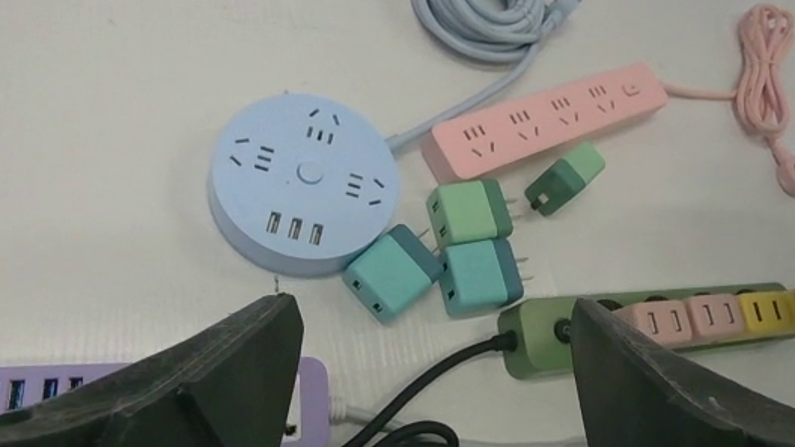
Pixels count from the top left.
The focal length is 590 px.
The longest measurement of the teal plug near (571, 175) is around six centimetres.
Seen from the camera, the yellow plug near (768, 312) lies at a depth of thirty-eight centimetres.
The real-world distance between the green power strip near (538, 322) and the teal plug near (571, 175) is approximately eleven centimetres.
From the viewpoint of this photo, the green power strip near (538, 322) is thirty-six centimetres away.
